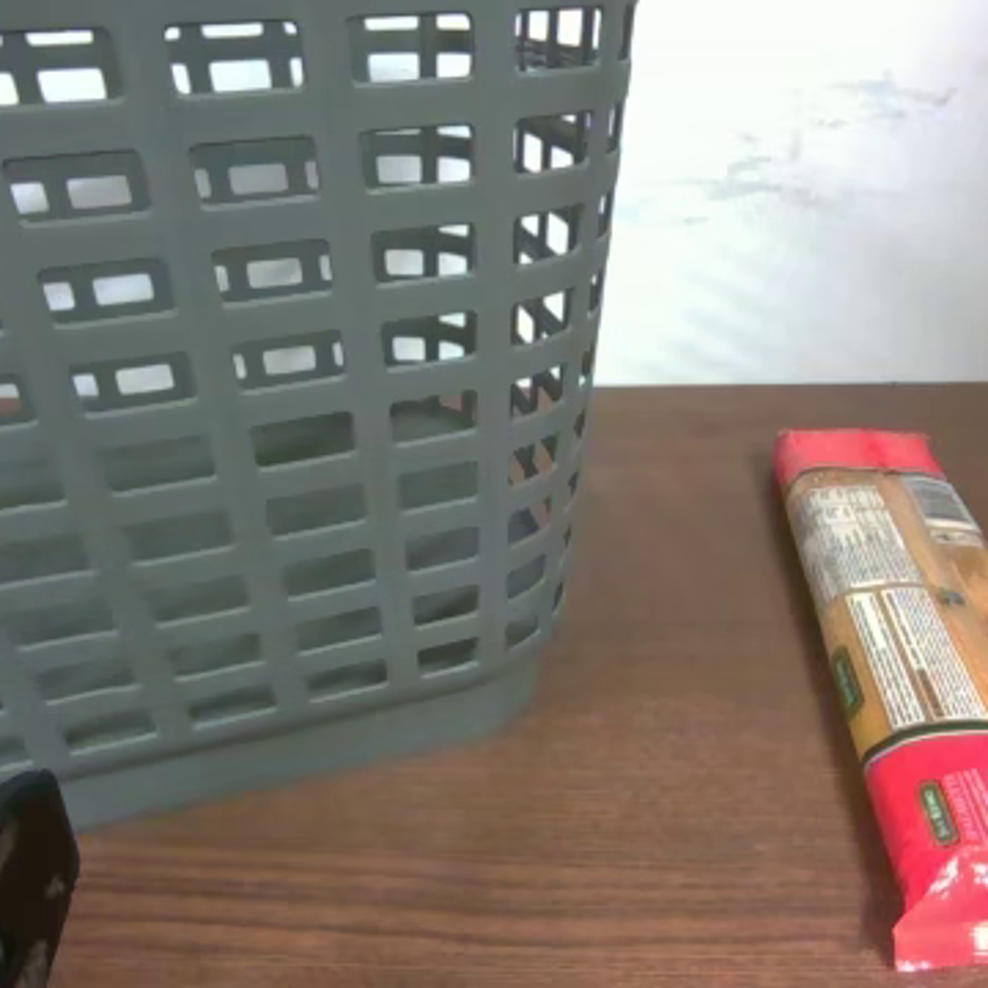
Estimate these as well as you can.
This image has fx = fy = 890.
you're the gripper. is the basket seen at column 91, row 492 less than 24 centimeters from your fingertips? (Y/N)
Y
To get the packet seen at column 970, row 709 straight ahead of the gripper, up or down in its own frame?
down
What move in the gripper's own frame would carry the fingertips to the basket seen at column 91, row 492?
11.3 centimeters left / 2.0 centimeters down / 12.7 centimeters forward
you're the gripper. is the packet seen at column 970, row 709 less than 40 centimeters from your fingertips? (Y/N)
Y
